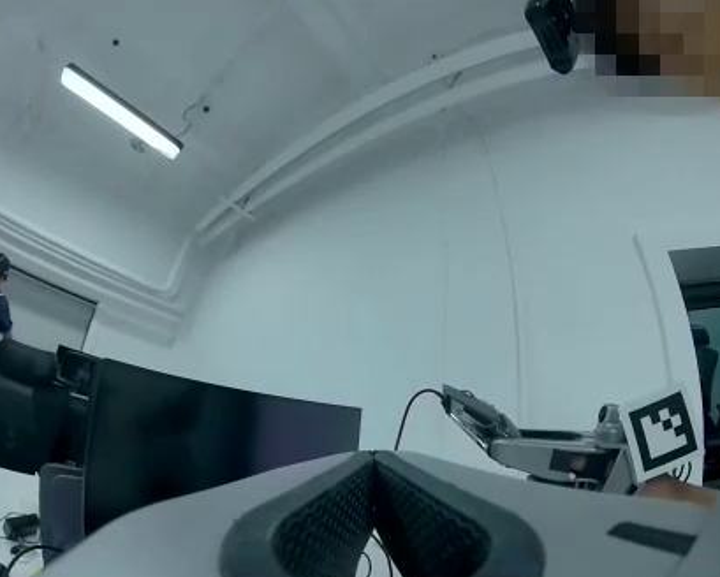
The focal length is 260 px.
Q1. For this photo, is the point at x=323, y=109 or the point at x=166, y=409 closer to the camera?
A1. The point at x=166, y=409

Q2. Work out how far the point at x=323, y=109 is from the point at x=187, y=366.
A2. Around 9 feet

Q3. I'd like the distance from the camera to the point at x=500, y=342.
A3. Around 3 feet

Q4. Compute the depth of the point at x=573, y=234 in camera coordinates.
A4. Around 3 feet

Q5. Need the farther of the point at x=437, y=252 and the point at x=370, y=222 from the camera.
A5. The point at x=370, y=222

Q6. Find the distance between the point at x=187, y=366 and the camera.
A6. Around 8 feet

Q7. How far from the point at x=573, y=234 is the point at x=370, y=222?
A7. Around 4 feet

